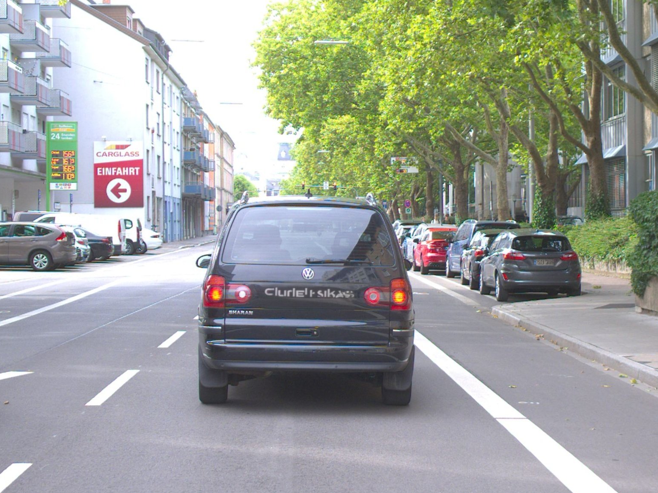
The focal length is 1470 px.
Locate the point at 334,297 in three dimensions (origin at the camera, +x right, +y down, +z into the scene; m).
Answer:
(0.04, 0.38, 10.91)

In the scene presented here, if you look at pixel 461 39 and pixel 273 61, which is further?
pixel 273 61

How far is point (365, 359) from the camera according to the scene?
10.9 m

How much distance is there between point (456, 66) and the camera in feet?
148

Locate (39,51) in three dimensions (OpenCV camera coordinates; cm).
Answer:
(-1516, -1015, 7698)

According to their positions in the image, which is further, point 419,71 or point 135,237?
point 135,237

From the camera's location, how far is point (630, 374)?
15.3 meters

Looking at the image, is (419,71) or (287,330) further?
(419,71)

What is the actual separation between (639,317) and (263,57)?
4453 centimetres

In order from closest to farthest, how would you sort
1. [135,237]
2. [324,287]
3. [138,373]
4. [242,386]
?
1. [324,287]
2. [242,386]
3. [138,373]
4. [135,237]

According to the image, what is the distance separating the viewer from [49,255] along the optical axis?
1918 inches

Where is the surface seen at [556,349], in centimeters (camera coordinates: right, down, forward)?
(287, 129, 1851)

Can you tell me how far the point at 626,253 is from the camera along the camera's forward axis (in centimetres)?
3776

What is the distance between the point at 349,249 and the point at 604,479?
3.04 metres

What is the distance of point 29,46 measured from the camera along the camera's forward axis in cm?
7466

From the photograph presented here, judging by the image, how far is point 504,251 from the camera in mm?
31583

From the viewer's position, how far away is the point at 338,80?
63352 millimetres

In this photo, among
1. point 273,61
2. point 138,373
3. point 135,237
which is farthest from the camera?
point 273,61

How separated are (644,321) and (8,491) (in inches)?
551

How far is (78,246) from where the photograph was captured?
48.8m

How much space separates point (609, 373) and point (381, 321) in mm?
5086

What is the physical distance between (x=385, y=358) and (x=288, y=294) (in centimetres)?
87

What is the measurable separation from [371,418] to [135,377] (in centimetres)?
368
